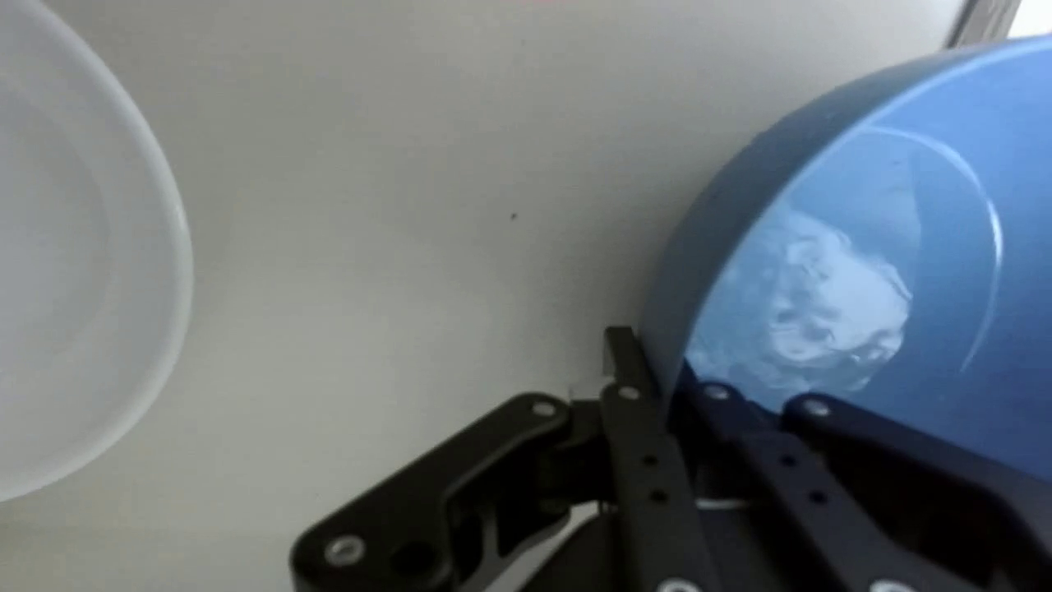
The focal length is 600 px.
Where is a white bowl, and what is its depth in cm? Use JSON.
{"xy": [176, 247], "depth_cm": 15.6}
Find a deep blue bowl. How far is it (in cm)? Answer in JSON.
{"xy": [1019, 214], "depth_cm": 18.2}
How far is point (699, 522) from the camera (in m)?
0.084
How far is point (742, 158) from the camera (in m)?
0.137
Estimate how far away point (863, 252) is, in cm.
19.2
